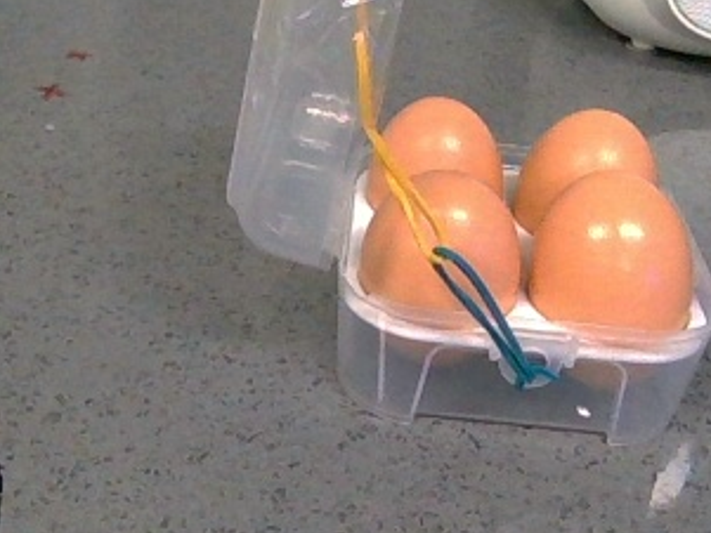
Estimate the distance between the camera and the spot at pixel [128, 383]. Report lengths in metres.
0.260
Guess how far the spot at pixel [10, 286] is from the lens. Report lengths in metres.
0.294
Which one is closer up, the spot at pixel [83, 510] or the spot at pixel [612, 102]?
spot at pixel [83, 510]
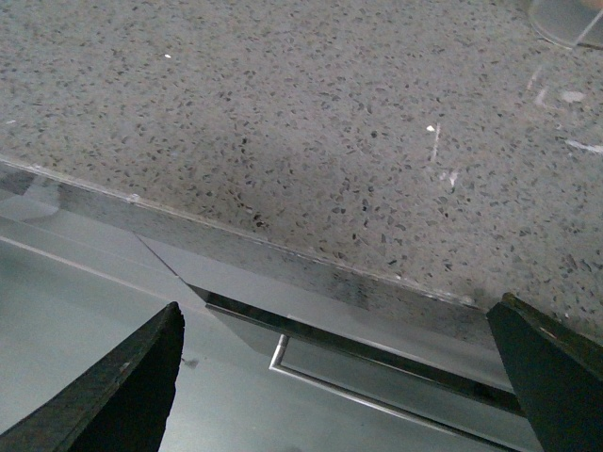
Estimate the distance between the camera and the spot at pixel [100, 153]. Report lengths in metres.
0.151
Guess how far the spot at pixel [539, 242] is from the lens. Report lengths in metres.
0.125
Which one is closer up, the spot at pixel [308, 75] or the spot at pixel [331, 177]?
spot at pixel [331, 177]
